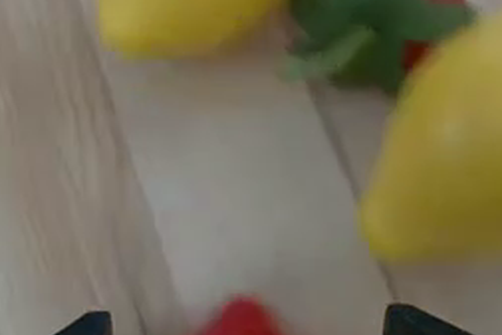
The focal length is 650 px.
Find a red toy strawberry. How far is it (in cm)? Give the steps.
Position in the image: (379, 6)
Opposite edges: (290, 2), (468, 7)
Apparent span = √((468 − 290)² + (7 − 2)²) = 178 px
Physical span ≈ 3.4 cm
Distance = focal length × physical span / apparent span = 650 × 3.4 / 178 = 12.4 cm
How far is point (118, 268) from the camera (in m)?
0.149
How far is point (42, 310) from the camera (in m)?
0.151
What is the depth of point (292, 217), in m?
0.143
